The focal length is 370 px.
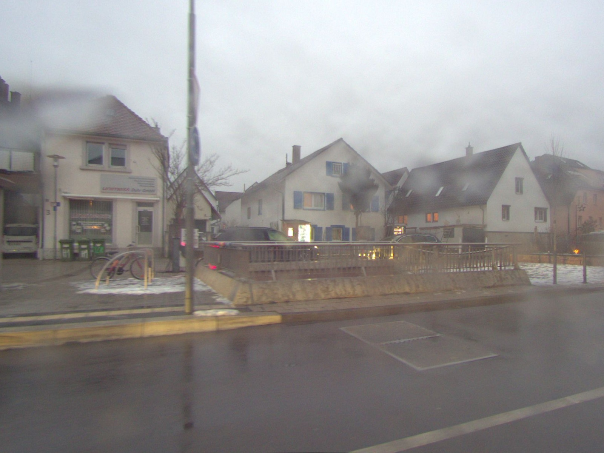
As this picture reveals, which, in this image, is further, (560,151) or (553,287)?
(560,151)

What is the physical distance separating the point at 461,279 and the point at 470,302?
1.05 meters

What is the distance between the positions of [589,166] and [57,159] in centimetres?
5550

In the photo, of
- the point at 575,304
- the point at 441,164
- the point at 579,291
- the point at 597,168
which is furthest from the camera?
the point at 597,168

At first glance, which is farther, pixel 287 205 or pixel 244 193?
pixel 244 193

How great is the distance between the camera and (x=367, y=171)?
25493 millimetres

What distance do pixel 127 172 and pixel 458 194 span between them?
1087 inches

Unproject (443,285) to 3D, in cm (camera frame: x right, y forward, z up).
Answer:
(323, 832, -128)

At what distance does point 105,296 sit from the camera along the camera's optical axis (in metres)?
7.59

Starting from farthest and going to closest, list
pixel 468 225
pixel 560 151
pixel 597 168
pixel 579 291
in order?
pixel 597 168, pixel 468 225, pixel 560 151, pixel 579 291

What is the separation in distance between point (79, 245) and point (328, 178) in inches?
610

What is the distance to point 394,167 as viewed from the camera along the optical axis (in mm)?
46434

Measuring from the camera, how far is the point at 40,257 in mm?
18916

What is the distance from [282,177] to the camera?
25164 mm

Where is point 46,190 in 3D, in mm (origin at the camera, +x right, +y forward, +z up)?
(-12787, 19208, 1765)

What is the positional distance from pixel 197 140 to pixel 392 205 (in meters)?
22.1

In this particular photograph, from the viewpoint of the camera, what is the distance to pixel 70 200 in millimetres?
19650

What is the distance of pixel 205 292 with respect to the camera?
7.87 meters

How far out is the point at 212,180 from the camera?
44.9 ft

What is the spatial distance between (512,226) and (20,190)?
36.9m

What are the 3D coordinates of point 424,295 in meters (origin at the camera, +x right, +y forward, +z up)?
(2.60, 7.77, -1.39)

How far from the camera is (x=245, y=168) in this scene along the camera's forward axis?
531 inches

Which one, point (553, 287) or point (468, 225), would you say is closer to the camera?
point (553, 287)
